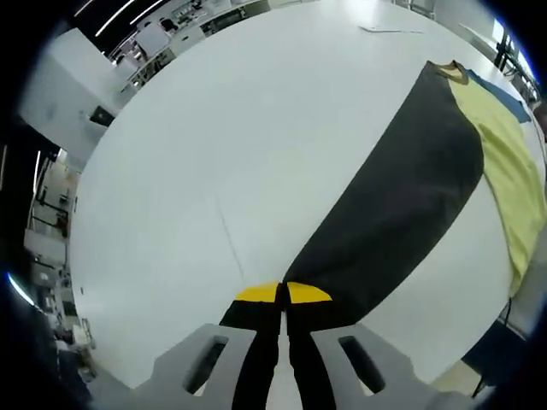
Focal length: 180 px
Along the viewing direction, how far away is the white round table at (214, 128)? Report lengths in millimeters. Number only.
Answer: 238
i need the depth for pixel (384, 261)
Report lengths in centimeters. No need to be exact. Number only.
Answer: 13
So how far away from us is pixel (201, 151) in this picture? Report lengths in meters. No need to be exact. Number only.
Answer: 0.23
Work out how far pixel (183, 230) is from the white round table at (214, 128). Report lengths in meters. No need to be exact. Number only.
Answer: 0.15
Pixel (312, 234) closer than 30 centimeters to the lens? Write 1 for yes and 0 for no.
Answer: 1
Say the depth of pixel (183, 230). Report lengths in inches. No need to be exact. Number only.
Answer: 8
